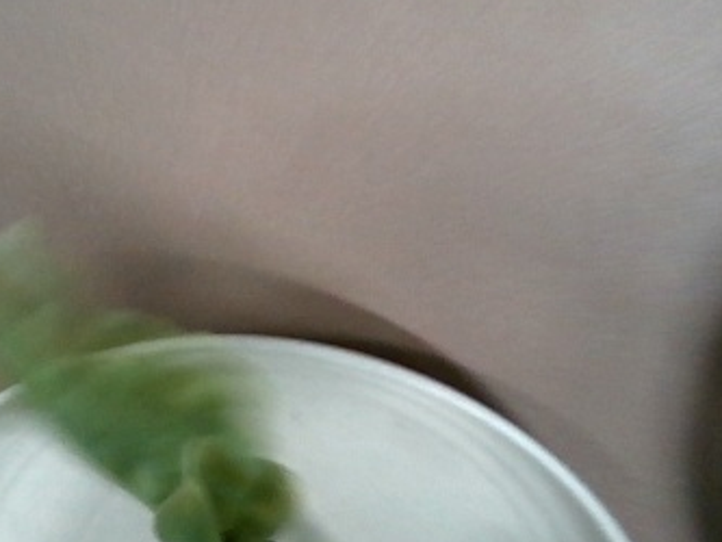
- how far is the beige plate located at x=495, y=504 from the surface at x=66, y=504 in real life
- ~108 mm
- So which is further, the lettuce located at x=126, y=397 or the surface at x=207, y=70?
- the surface at x=207, y=70
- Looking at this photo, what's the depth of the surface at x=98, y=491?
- ~208 mm
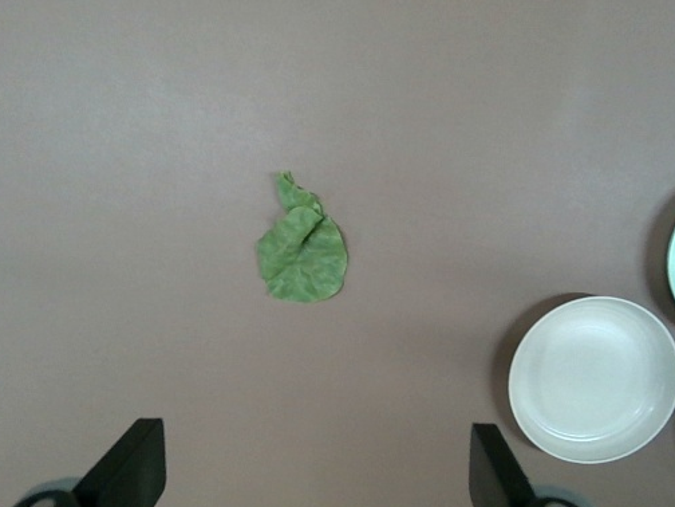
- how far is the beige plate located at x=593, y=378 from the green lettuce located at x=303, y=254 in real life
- ~371 mm
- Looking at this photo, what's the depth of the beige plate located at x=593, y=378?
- ~601 mm
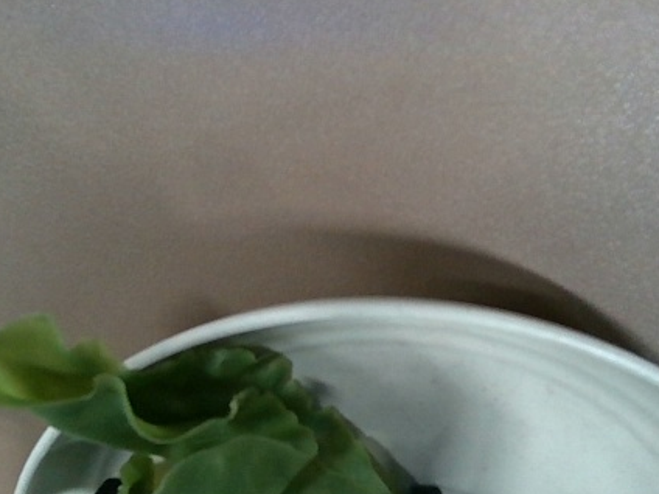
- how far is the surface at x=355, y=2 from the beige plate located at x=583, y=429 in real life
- ~100 mm
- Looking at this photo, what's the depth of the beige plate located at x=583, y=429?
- ~130 mm
